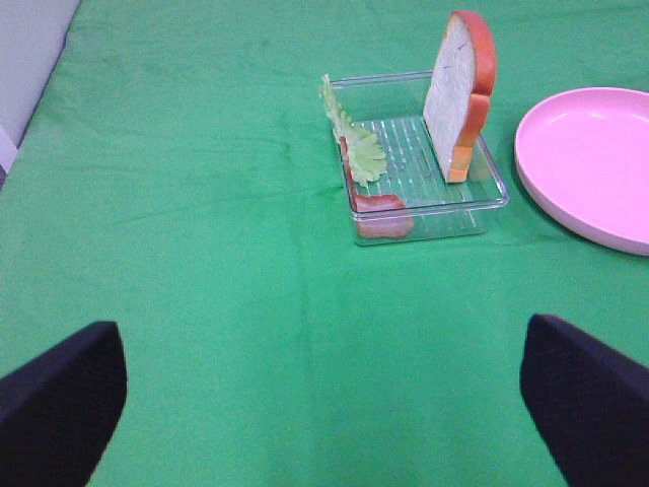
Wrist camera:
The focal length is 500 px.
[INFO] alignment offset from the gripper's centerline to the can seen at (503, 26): not in the image
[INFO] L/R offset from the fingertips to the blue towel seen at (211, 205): blue towel not visible
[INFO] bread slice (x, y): (461, 91)
